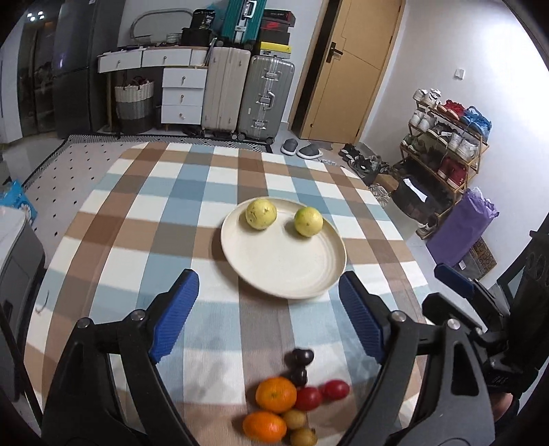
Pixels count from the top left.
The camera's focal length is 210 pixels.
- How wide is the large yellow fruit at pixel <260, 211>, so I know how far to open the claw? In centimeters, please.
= 5.0
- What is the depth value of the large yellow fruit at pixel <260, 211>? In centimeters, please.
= 33.1
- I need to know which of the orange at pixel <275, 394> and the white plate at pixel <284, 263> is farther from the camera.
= white plate
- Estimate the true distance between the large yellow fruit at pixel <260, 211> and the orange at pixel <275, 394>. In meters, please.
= 0.255
